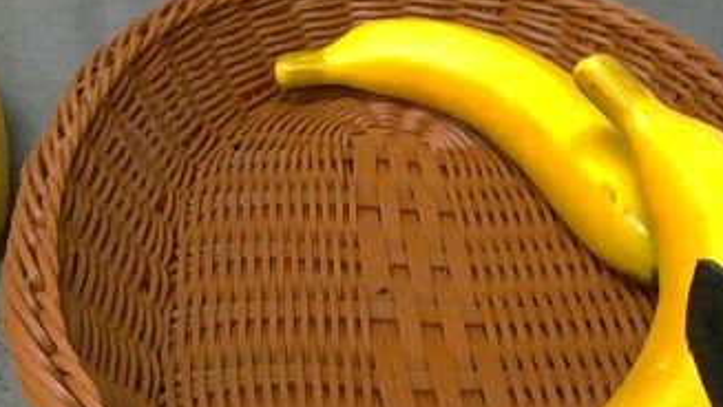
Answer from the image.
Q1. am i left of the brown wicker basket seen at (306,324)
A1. yes

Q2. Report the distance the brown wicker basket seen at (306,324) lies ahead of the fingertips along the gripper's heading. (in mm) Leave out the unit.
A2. 142

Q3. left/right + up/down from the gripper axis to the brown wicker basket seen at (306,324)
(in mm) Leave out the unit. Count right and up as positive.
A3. 15, -148

